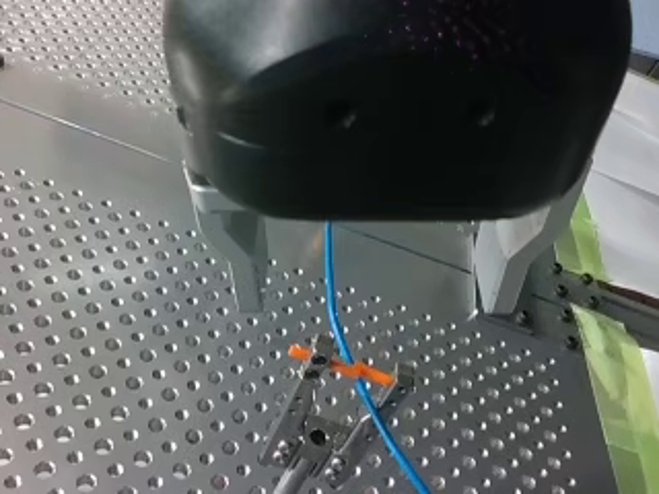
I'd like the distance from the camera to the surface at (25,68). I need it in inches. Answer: Around 20.2in.
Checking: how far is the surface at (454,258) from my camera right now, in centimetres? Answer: Around 52.0cm.
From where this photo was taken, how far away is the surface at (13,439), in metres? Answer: Around 0.297m.
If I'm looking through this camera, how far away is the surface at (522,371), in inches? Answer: Around 17.6in.
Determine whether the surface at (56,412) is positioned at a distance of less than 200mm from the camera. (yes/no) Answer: No.
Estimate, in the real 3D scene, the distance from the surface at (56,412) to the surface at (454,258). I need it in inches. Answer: Around 12.8in.
